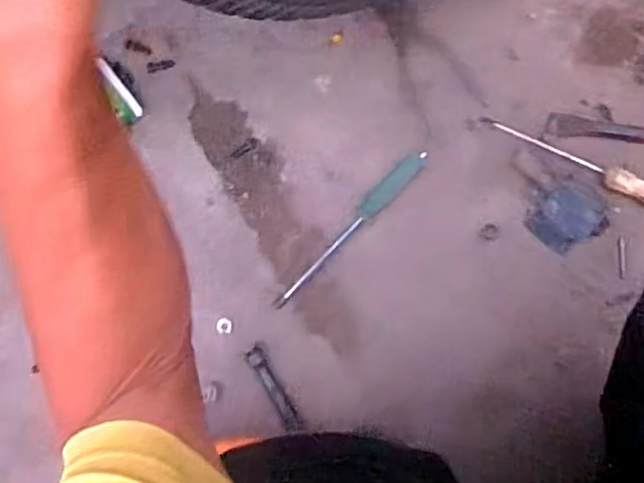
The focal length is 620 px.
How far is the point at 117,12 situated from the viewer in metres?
0.80

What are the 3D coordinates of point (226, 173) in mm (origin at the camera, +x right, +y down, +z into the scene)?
(-121, -87, 786)

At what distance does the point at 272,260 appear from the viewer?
0.77 metres

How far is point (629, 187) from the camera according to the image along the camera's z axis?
688 mm

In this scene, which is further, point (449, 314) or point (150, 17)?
point (150, 17)

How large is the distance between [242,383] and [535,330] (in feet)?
1.18

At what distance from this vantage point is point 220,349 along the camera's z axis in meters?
0.77

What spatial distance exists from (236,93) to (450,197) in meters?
0.30

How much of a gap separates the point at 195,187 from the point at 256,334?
0.655ft

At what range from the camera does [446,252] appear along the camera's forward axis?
0.73m

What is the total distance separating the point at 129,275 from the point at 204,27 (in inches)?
22.81

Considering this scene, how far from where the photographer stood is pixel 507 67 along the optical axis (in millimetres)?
742

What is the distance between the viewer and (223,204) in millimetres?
782

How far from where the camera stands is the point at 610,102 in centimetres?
71.5

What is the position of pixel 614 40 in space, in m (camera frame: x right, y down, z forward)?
(0.336, -0.231, 0.711)

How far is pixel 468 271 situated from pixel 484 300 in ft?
0.13

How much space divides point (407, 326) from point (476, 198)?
6.71 inches

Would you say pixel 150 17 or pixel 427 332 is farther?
pixel 150 17

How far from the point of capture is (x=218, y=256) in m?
0.78

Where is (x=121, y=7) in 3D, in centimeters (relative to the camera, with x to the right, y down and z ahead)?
(-25.8, -30.1, 79.6)
